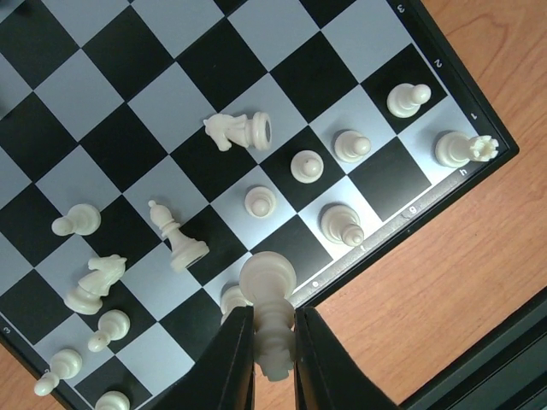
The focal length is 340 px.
The vector from the surface at (478, 168) to the surface at (529, 75) has a length of 2.4 inches.
Between the surface at (92, 383) and the surface at (322, 287), the distance is 5.5 inches.
The distance separating the surface at (190, 307) and the surface at (349, 279) is roughly 3.4 inches.
The distance between the lens and the surface at (529, 75) is 7.0 inches.
Measured from the camera, the surface at (92, 383) is 7.2 inches away.
The image puts the surface at (190, 307) at a depth of 7.0 inches.
Relative to the camera, the surface at (322, 287) sits at a depth of 7.0 inches.
